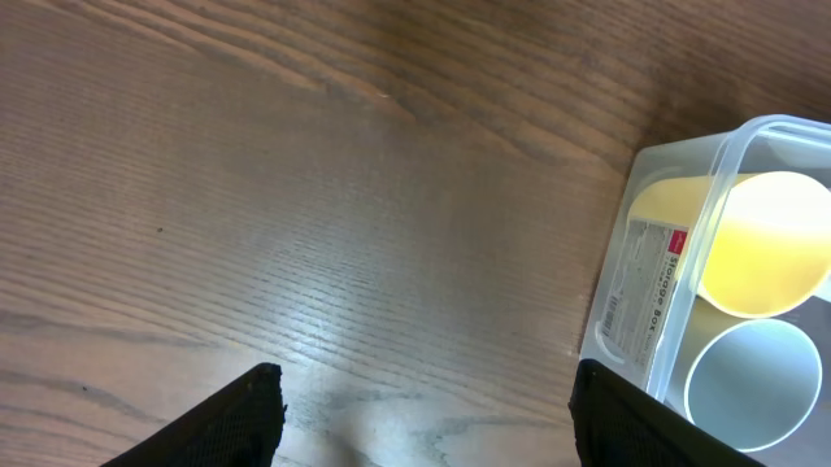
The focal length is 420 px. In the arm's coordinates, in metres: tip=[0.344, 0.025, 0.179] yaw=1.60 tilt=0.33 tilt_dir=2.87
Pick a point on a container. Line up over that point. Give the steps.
Container: pixel (781, 143)
Spot straight below the gripper: (389, 244)
Offset right in the picture ≈ 0.185 m
Offset up in the picture ≈ 0.064 m
Picture right, in the arm's axes = (cos(yaw), sin(yaw)) = (cos(1.60), sin(1.60)) = (-0.029, 1.000)
Picture up, in the arm's axes = (-sin(yaw), cos(yaw)) = (-1.000, -0.029)
Move = offset right × picture right + offset up × picture up = 0.185 × (-0.029, 1.000) + 0.064 × (-1.000, -0.029) = (-0.069, 0.183) m
New position = tip + move = (0.344, 0.025) + (-0.069, 0.183) = (0.275, 0.208) m
Length of the move = √((-0.069)² + 0.183²) = 0.196 m
Lined up to begin with (within 0.02 m)? 0.196 ≥ 0.02, so no
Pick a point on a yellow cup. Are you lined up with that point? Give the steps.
Yellow cup: pixel (769, 261)
Spot straight below the gripper: (389, 244)
Offset right in the picture ≈ 0.202 m
Offset up in the picture ≈ 0.002 m
Picture right, in the arm's axes = (cos(yaw), sin(yaw)) = (cos(1.60), sin(1.60)) = (-0.029, 1.000)
Picture up, in the arm's axes = (-sin(yaw), cos(yaw)) = (-1.000, -0.029)
Move = offset right × picture right + offset up × picture up = 0.202 × (-0.029, 1.000) + 0.002 × (-1.000, -0.029) = (-0.008, 0.202) m
New position = tip + move = (0.344, 0.025) + (-0.008, 0.202) = (0.336, 0.227) m
Length of the move = √((-0.008)² + 0.202²) = 0.202 m
Lined up (within 0.02 m)? 0.202 ≥ 0.02, so no
